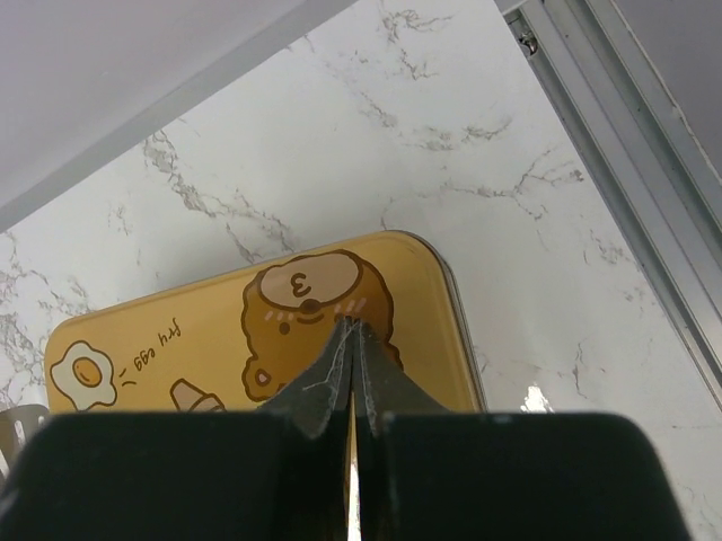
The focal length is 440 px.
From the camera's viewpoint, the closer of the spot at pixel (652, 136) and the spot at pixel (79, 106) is the spot at pixel (652, 136).
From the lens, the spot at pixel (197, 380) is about 171 millimeters away.
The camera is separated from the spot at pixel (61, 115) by 245 millimeters.
